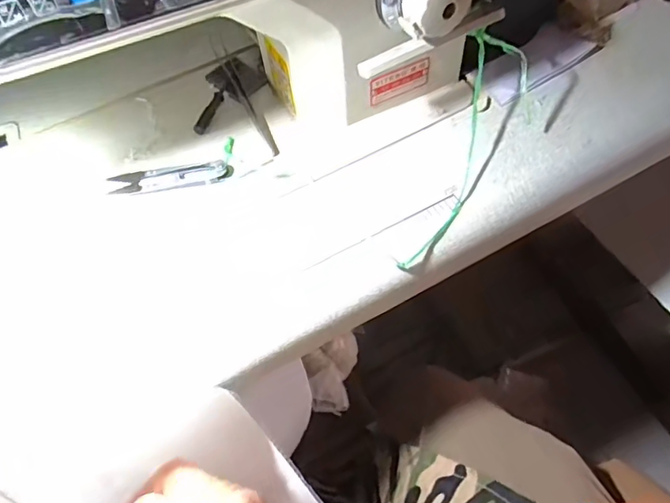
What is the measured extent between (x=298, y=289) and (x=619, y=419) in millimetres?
770

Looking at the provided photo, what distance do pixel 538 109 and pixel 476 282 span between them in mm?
605

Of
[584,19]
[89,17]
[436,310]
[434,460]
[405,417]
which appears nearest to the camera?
[89,17]

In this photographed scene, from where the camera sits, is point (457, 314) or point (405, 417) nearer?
point (405, 417)

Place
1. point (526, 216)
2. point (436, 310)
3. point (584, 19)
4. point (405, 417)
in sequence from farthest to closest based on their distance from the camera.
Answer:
point (436, 310) → point (405, 417) → point (584, 19) → point (526, 216)

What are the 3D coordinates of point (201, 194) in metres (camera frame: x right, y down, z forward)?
(-0.102, -0.044, 0.401)

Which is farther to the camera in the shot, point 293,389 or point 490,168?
point 293,389

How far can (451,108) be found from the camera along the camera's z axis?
0.433 meters

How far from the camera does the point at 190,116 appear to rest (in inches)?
17.74

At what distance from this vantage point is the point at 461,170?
391mm

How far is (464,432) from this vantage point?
496 millimetres

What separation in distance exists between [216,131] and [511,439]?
0.384 meters

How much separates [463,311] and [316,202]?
672 mm

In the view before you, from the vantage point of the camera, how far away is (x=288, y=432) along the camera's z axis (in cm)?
49.4

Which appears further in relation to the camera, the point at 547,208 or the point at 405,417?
the point at 405,417

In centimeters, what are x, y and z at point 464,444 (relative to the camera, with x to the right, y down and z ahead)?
(12.1, 18.1, 48.8)

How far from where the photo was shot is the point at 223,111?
1.460 feet

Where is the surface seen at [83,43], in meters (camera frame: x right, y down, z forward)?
(-0.137, -0.114, 0.284)

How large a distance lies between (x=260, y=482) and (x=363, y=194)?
20.9 centimetres

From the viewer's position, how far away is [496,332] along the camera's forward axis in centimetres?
99.3

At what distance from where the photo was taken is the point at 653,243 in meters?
0.508

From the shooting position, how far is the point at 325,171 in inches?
16.01

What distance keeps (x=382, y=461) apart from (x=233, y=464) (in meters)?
0.318
